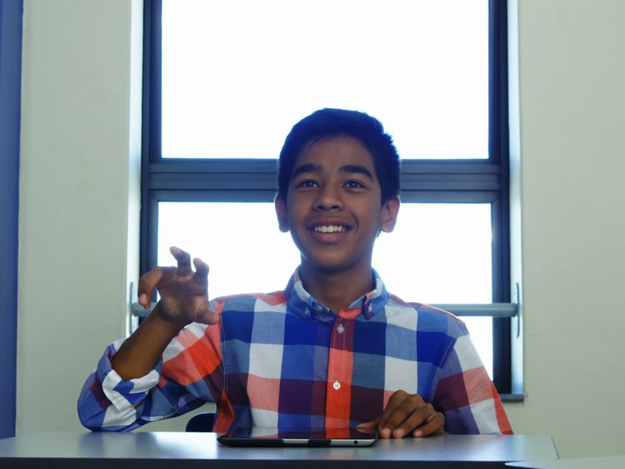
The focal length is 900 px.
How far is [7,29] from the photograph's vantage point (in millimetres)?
2425

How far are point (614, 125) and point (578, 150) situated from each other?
12 centimetres

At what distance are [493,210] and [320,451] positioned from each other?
75.3 inches

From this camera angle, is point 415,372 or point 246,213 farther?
point 246,213

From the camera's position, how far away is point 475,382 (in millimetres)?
1519

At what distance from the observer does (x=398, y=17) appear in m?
2.80

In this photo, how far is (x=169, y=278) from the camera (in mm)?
1191

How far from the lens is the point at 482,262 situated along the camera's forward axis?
2727 mm

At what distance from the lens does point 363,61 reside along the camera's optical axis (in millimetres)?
2786

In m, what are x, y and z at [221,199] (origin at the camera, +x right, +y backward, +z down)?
(-0.28, -2.72, -0.11)

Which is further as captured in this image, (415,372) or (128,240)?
(128,240)

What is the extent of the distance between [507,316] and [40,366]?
1304mm

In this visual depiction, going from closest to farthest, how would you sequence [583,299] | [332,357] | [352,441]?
[352,441]
[332,357]
[583,299]

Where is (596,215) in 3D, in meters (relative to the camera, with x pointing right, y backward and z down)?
(0.77, -2.45, -0.05)

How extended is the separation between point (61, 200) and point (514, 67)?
133cm

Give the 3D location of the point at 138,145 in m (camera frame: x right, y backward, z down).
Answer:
(-0.52, -2.68, -0.26)

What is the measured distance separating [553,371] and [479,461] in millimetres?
1691

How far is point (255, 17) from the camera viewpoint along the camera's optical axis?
111 inches

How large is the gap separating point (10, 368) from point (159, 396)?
1.14 meters

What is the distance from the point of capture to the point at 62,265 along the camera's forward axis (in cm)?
247

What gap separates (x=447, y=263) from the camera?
107 inches

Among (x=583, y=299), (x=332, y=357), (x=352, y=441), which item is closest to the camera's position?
(x=352, y=441)

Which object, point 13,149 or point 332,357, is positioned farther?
point 13,149
